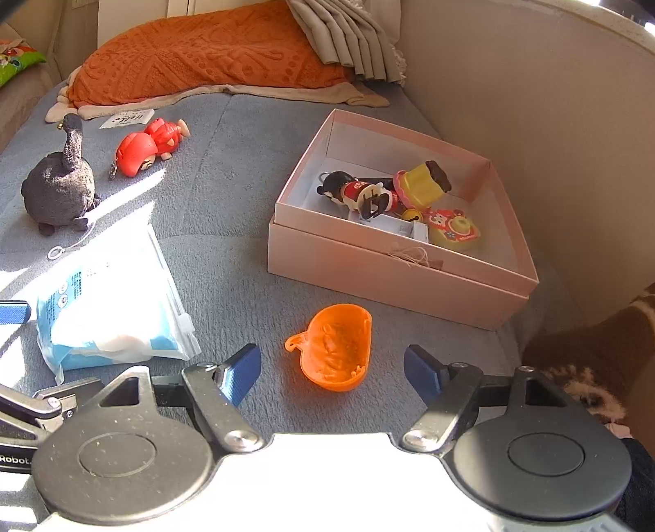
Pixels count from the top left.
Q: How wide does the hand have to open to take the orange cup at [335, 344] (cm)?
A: 5.3 cm
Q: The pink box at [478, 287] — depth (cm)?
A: 20.0 cm
